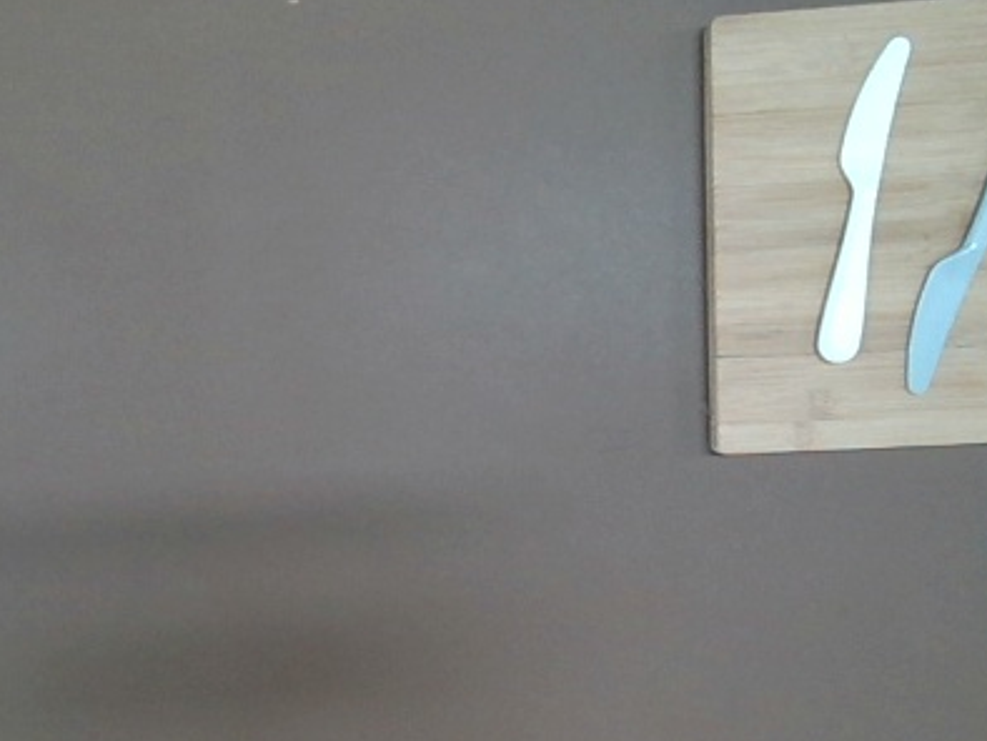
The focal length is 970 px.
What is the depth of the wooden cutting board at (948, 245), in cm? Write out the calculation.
Actual size ≈ 23.7 cm
Opposite edges: (940, 0), (955, 441)
Size in pixels = √((955 - 940)² + (441 - 0)²) = 441 px
Depth = focal length × actual size / size in pixels = 970 × 23.7 / 441 = 52.1 cm
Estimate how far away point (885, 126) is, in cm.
52.3
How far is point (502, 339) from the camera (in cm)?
56.4
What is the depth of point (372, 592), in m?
0.591
